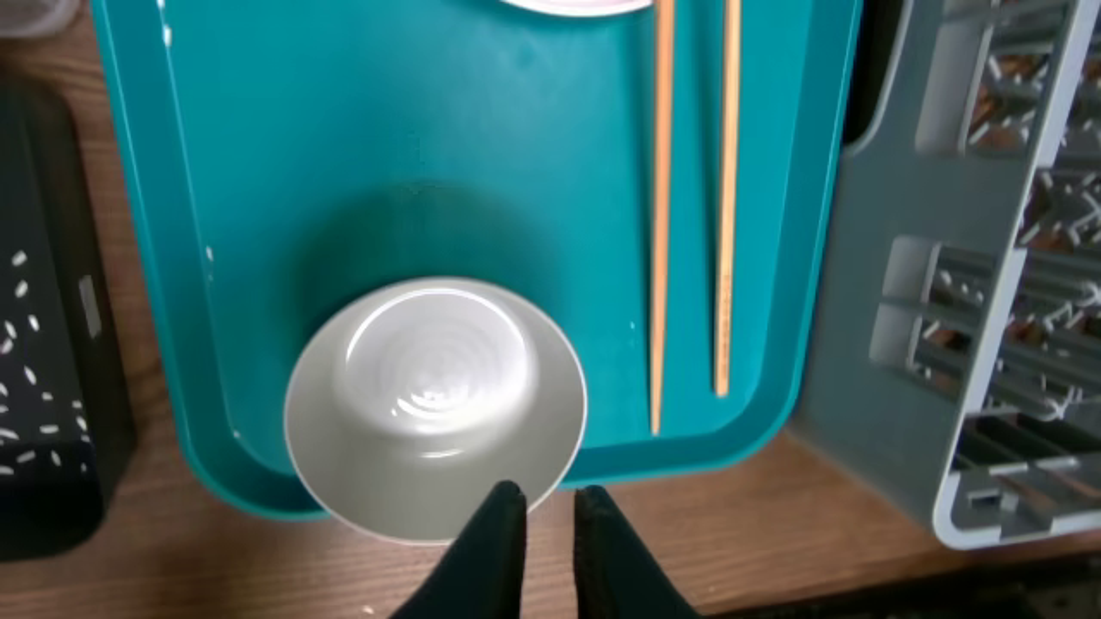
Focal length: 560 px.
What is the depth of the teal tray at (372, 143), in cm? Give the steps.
Actual span: about 30.1 cm
Opposite edges: (143, 259), (819, 259)
Span in the image = 819 - 143 = 676 px
Distance from the camera = focal length * actual span / span in the image = 560 * 30.1 / 676 = 24.9 cm
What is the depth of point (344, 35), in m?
0.219
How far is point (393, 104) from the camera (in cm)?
23.0
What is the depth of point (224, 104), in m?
0.216
